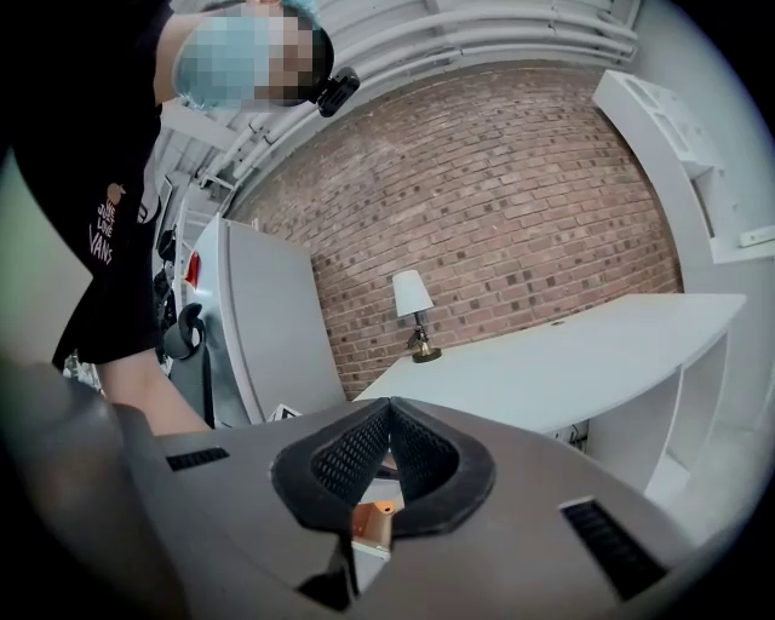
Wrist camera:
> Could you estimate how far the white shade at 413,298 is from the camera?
73.9cm
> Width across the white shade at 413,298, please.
13.4cm
